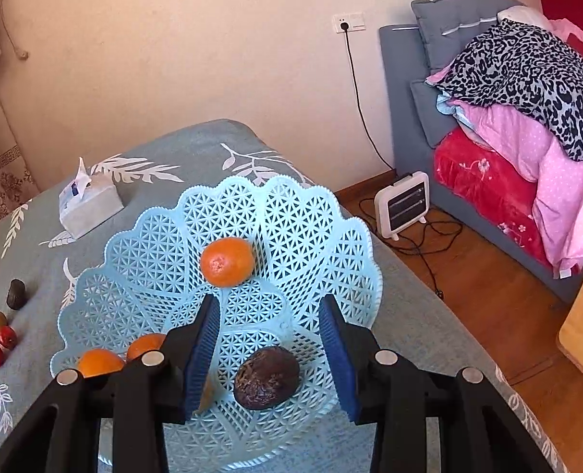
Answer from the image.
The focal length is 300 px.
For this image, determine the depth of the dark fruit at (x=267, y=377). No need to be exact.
5 inches

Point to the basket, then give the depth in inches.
(x=308, y=221), 8 inches

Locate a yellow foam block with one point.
Yellow foam block not visible

